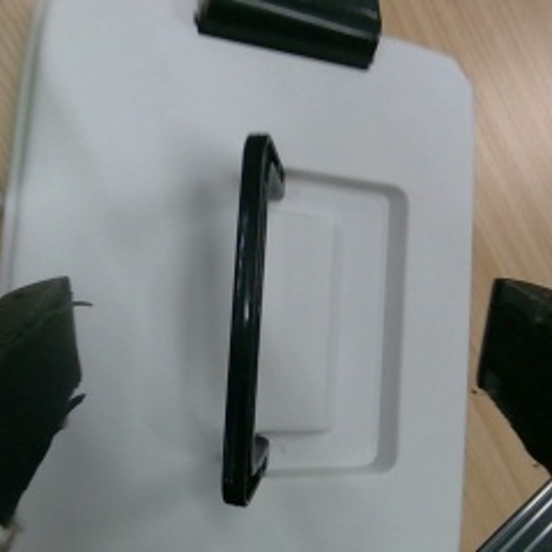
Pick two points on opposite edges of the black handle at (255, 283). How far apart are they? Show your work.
Physical size ~ 9.9 cm
Edge pixels: (242, 505), (264, 133)
Apparent size = sqrt((264 - 242)**2 + (505 - 133)**2) = 373 px
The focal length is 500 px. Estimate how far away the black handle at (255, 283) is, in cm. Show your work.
Depth = focal length * physical size / apparent size = 500 * 9.9 / 373 = 13.3 cm
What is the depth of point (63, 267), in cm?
15.7
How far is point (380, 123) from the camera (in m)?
0.196
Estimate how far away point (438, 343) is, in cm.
19.9
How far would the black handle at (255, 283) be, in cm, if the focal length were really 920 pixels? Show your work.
Depth = focal length * physical size / apparent size = 920 * 9.9 / 373 = 24.4 cm
